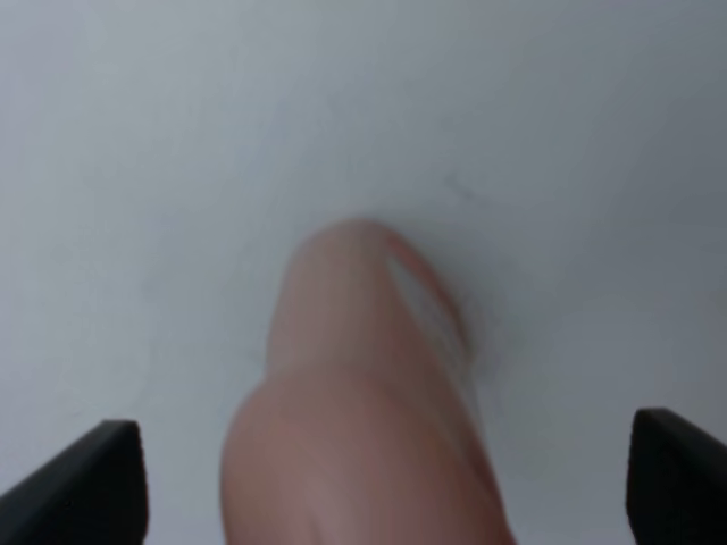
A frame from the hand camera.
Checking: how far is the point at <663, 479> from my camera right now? 4.2 inches
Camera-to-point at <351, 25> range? 5.6 inches
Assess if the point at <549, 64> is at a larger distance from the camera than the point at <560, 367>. No
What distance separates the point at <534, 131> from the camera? 6.0 inches
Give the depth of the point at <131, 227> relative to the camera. 6.2 inches
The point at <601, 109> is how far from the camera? 5.9 inches
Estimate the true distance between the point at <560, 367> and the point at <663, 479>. 2.6 inches
